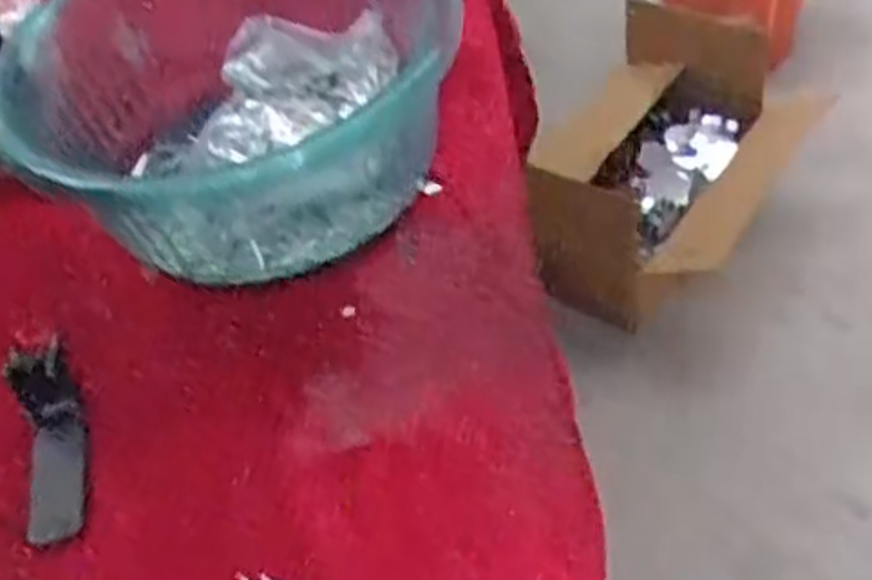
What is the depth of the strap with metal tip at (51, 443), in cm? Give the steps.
Edges: (40, 349), (66, 542)
Real size ≈ 7.8 cm
Size in the image = √((66 - 40)² + (542 - 349)²) = 195 px
Focal length ≈ 1030 px
Depth = focal length × real size / size in the image = 1030 × 7.8 / 195 = 41.2 cm
